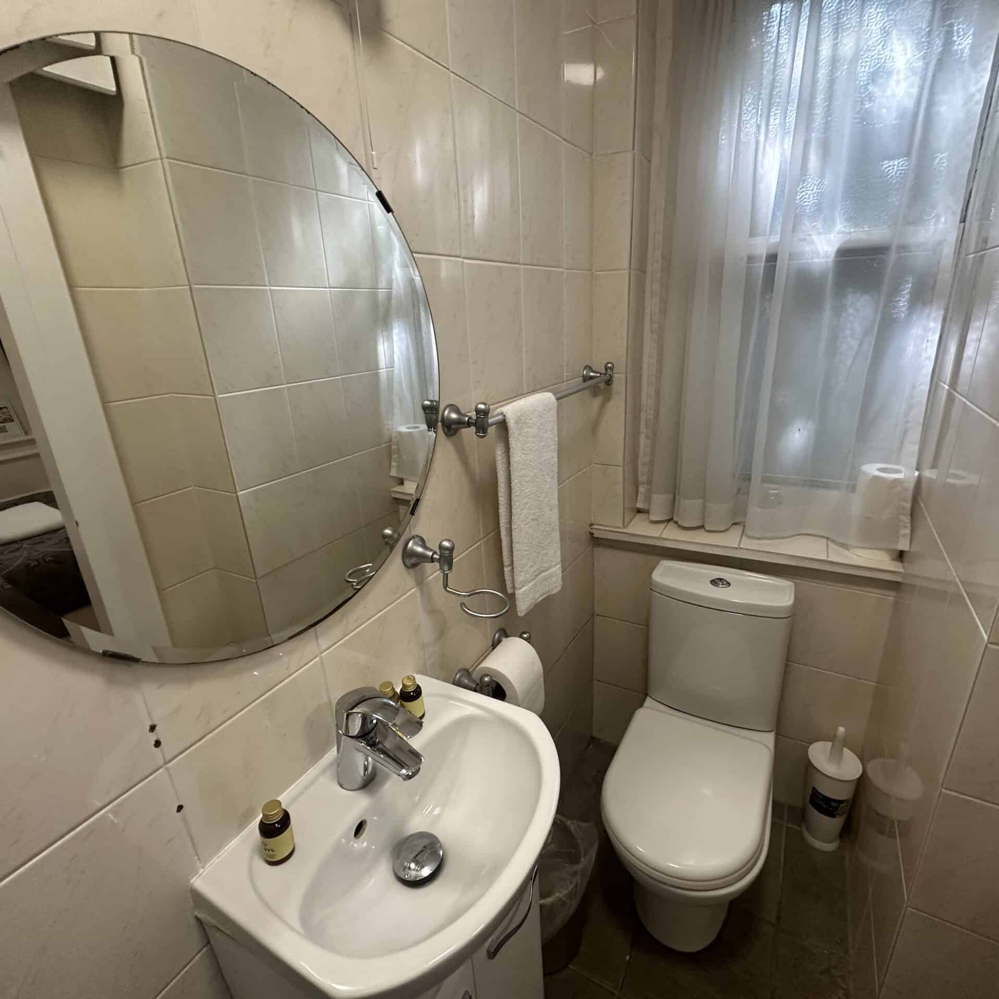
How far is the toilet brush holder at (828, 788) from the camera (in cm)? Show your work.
Edges: (838, 727), (829, 851)
True size ≈ 34.1 cm
Size in pixels = √((838 - 829)² + (851 - 727)²) = 124 px
Focal length ≈ 550 px
Depth = focal length × true size / size in pixels = 550 × 34.1 / 124 = 151.2 cm
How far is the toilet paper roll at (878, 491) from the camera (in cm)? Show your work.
Edges: (881, 463), (881, 520)
True size ≈ 14.2 cm
Size in pixels = 520 - 463 = 57 px
Depth = focal length × true size / size in pixels = 550 × 14.2 / 57 = 137.0 cm
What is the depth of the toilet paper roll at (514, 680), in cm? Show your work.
Edges: (486, 655), (542, 712)
True size ≈ 16.6 cm
Size in pixels = √((542 - 486)² + (712 - 655)²) = 80 px
Depth = focal length × true size / size in pixels = 550 × 16.6 / 80 = 114.1 cm
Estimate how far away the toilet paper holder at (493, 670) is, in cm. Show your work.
Edges: (453, 678), (539, 678)
True size ≈ 17.3 cm
Size in pixels = 539 - 453 = 86 px
Depth = focal length × true size / size in pixels = 550 × 17.3 / 86 = 110.6 cm
